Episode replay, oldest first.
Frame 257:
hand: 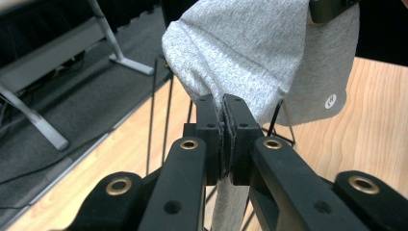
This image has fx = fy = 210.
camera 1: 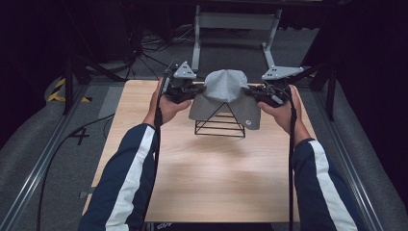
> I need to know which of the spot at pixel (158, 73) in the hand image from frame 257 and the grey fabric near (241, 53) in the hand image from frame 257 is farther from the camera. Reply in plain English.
the spot at pixel (158, 73) in the hand image from frame 257
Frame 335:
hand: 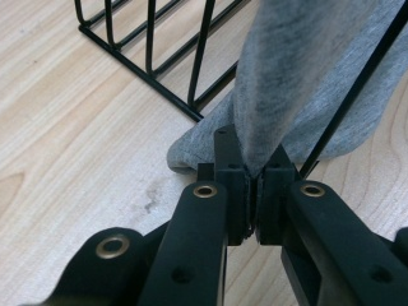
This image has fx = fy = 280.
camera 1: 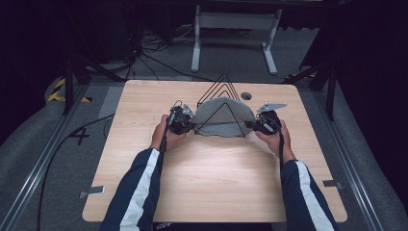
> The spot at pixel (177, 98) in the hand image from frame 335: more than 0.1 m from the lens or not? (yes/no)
Yes.
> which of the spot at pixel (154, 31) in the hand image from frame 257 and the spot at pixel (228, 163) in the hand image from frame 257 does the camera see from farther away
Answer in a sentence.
The farther one is the spot at pixel (154, 31) in the hand image from frame 257.
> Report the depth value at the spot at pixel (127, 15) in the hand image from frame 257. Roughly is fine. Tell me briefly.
About 2.1 m.
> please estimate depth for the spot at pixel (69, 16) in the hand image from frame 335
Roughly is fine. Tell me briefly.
Depth: 0.2 m.
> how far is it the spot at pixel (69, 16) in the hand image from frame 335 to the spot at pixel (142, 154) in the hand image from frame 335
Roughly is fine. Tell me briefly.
Around 0.1 m.
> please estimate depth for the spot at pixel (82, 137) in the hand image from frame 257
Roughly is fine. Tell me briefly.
Around 1.3 m.
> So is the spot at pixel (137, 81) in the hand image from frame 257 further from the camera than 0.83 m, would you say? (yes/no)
Yes.
